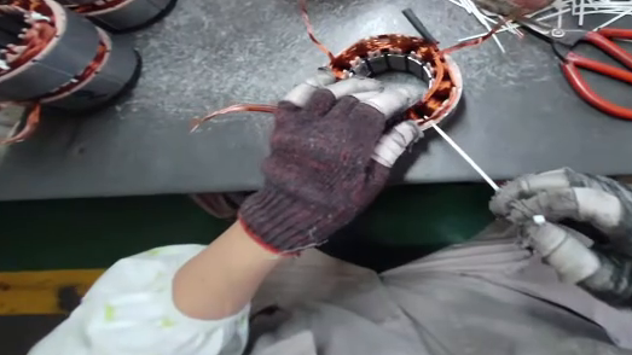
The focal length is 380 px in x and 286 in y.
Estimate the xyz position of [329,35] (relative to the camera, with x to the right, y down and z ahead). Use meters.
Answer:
(0.009, -0.191, 0.372)

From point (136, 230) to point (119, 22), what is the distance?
49.59 inches

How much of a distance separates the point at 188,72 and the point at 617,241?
403 mm

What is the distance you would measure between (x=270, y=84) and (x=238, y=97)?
0.118 feet

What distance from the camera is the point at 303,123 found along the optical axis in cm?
26.2

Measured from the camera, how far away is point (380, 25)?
0.356m

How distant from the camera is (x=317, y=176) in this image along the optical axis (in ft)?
0.821

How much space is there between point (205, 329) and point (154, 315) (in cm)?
3.4

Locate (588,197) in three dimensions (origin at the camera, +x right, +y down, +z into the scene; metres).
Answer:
(0.145, 0.017, 0.203)

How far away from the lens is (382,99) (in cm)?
24.3

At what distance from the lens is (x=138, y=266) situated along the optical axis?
35.3 cm

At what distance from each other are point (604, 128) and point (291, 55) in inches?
12.12

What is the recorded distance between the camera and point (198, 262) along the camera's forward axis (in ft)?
1.010

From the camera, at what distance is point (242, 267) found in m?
0.286

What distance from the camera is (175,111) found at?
0.402 metres

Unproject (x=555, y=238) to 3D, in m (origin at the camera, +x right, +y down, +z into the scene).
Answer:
(0.132, 0.045, 0.220)

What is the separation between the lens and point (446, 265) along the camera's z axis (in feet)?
1.588
